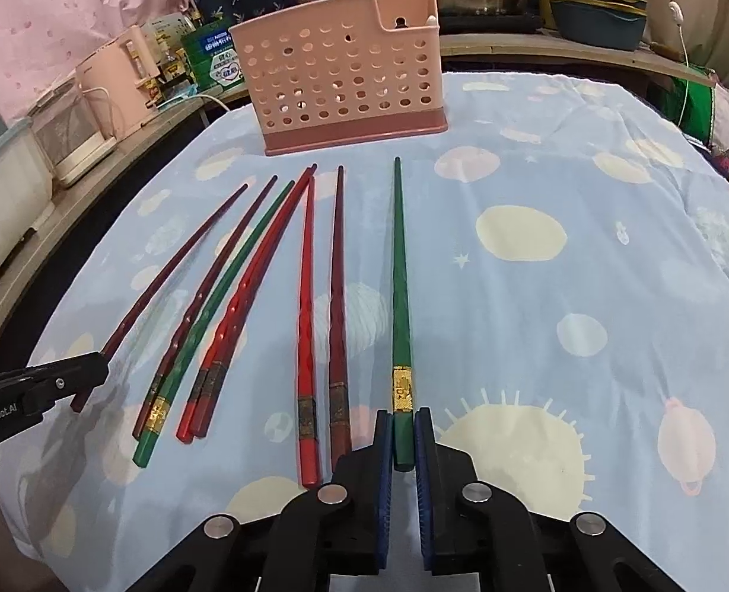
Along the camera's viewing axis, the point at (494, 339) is 0.153 m out.
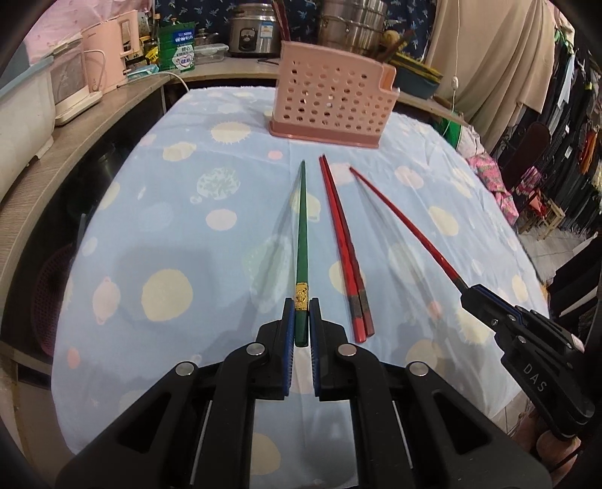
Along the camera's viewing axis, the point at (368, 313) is 0.176 m out.
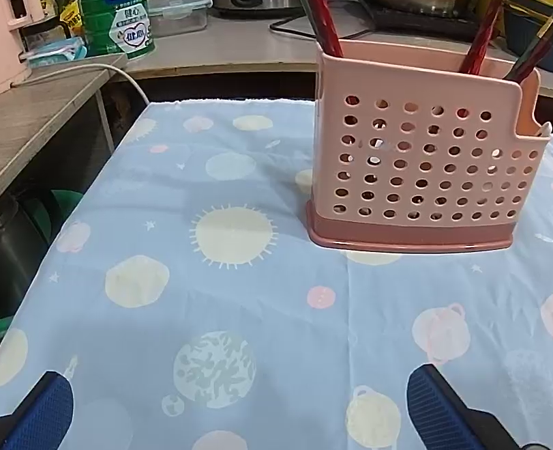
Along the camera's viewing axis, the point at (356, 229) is 0.314 m out.
